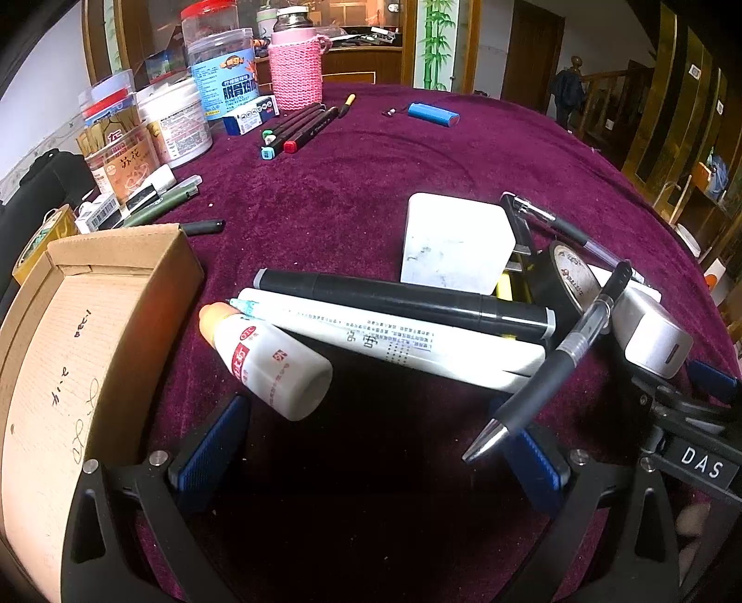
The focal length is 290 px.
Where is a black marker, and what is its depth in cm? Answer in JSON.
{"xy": [404, 297], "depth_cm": 12.2}
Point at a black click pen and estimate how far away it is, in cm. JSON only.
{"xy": [552, 371], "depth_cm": 8.3}
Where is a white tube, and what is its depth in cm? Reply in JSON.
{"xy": [394, 341], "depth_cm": 11.2}
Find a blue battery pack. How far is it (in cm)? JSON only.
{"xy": [434, 114], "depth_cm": 31.0}
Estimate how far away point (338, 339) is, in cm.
11.7
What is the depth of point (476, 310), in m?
0.116
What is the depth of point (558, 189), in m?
0.229
